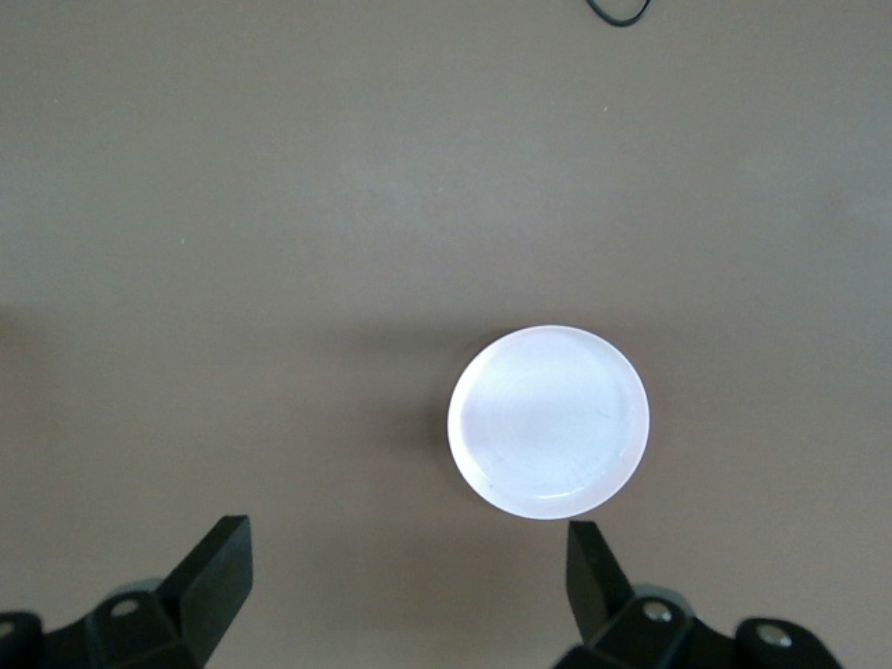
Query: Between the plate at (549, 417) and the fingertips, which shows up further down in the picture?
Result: the fingertips
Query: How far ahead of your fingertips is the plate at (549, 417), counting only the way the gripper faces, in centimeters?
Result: 34.4
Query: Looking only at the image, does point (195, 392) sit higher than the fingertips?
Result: yes
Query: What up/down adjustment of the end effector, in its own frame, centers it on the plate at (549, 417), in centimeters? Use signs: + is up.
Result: -5.7
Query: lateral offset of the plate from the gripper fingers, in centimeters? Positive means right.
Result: 10.9
